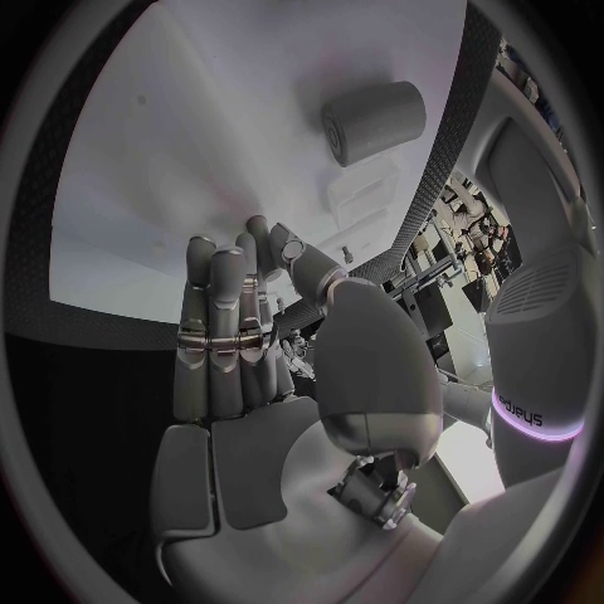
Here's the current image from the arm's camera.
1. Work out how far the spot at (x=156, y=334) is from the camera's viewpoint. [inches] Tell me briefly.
Somewhere near 9.0 in.
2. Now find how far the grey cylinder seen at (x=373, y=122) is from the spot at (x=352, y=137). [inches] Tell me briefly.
0.5 in
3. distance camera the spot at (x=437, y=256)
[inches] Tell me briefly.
Estimated at 45.5 in.
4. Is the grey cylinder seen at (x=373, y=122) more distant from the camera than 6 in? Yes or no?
No
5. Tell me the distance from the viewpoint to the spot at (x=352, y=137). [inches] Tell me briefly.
2.7 in or so.
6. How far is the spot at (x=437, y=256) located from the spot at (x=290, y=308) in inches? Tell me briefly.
About 58.2 in apart.
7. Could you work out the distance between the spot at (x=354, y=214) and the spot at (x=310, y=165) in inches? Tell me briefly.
Close to 2.5 in.
